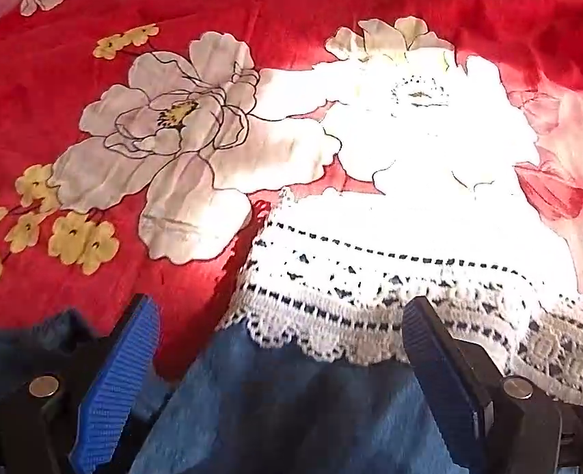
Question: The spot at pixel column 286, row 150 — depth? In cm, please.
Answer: Approximately 21 centimetres.

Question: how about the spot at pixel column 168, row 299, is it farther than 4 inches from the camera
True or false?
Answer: True

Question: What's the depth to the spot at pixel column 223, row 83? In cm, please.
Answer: It's about 25 centimetres away.

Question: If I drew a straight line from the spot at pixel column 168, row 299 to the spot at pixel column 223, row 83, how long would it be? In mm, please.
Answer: About 143 millimetres.

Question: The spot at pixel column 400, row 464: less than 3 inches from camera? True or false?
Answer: False

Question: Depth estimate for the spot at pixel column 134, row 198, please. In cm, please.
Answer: It's about 20 centimetres away.

